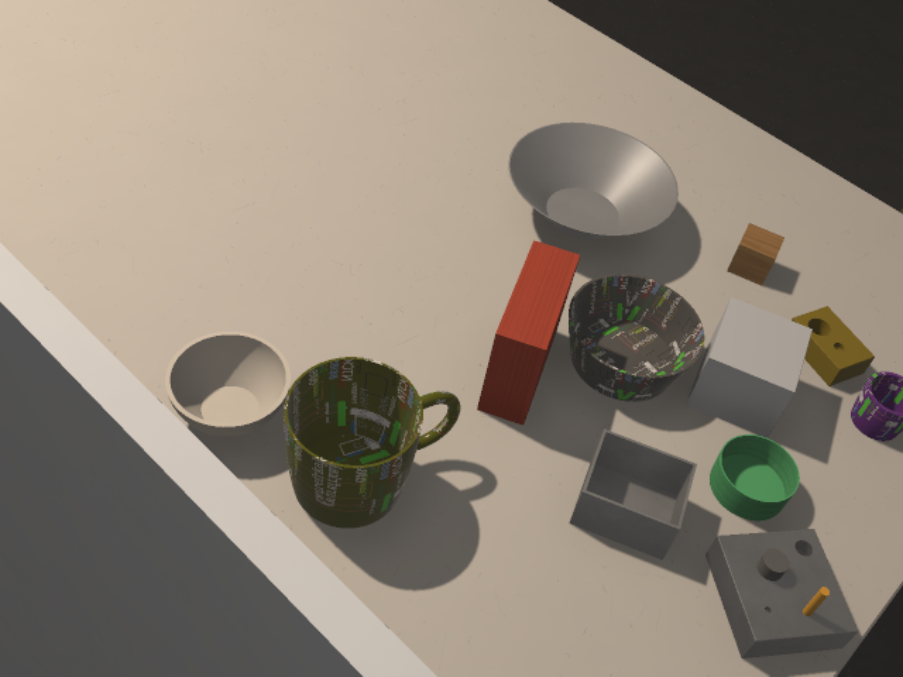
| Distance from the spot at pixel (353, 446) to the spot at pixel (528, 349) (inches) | 6.3 |
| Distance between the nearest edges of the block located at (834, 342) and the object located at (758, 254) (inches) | 2.4 |
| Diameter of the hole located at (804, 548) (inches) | 0.5 |
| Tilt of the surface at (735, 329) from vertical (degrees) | 90 |
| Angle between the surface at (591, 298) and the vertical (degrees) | 14 |
